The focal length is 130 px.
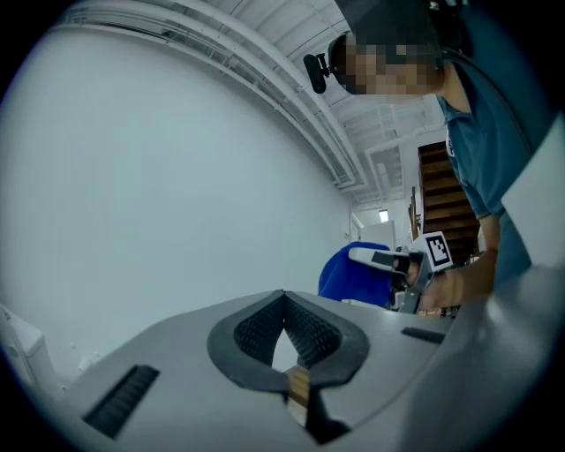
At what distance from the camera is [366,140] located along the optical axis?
1.568 metres

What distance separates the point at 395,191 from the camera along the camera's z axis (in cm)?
238.4

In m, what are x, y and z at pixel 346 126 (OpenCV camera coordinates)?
(0.862, -1.353, 1.451)

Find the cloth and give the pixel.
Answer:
(355, 274)

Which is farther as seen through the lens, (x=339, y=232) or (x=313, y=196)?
(x=339, y=232)

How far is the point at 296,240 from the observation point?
124.7 centimetres

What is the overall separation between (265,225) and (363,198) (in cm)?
278.2

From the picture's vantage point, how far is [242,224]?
0.864m

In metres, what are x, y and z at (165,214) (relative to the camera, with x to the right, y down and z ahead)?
(-0.591, -0.060, 0.547)

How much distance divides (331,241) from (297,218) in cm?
79.6

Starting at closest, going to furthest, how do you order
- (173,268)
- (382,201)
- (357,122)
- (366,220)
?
(173,268) → (357,122) → (382,201) → (366,220)

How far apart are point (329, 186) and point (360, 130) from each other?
0.946 metres

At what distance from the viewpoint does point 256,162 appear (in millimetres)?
1007

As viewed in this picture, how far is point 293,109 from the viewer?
1382 millimetres

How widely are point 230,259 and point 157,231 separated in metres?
0.434

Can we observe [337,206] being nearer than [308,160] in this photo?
No

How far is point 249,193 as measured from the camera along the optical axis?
3.054 feet

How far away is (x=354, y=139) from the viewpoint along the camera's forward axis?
1616 mm
